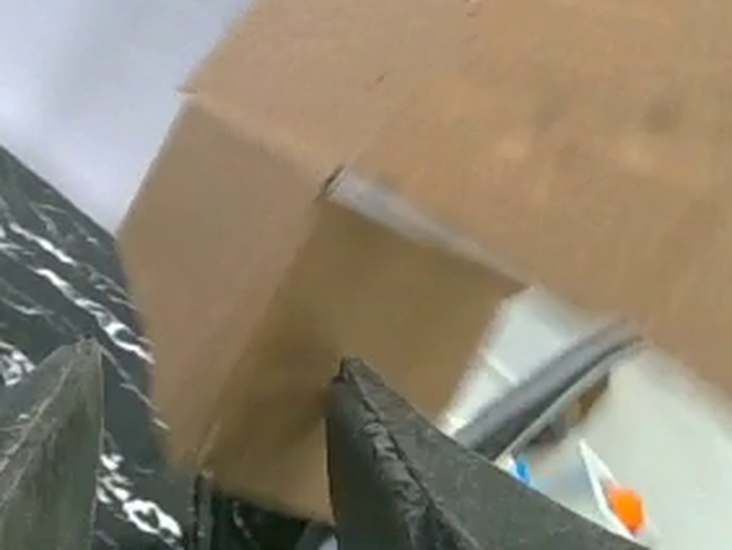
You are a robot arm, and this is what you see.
Which object has the greater depth, the point at <11, 315> or the point at <349, 156>?
=> point at <11, 315>
I want to know how far the point at <546, 502> is from the camera. In centimetres, please. Leave out the unit.
=> 9.3
What depth does the camera see the point at <102, 73> at? In centimetres, please. Leave out the unit.
=> 76.8
Estimate the camera's range to the point at <297, 219>. In centimetres, please. Leave out the unit.
=> 16.0
